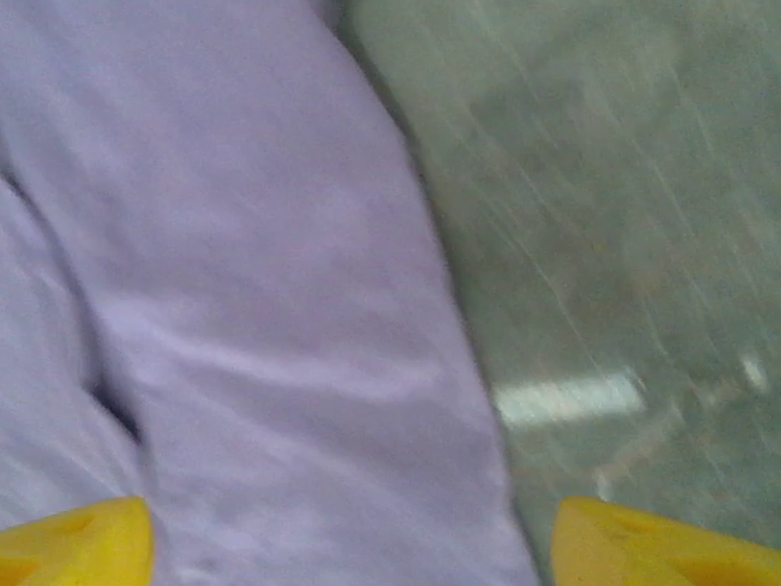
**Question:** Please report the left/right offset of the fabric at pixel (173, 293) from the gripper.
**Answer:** Left: 6.1 cm.

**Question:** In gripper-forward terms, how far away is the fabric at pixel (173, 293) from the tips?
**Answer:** 10.5 cm.

